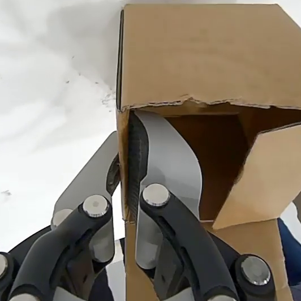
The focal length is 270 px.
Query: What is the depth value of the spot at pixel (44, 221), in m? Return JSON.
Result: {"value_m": 0.308}
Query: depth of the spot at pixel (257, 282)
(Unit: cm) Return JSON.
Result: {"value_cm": 6.9}
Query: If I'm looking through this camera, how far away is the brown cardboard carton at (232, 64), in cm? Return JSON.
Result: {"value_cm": 9.9}
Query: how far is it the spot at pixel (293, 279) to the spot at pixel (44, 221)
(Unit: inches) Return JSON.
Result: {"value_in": 58.4}
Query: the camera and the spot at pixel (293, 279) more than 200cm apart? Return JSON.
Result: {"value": false}
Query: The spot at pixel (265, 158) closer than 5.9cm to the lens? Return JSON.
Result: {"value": false}
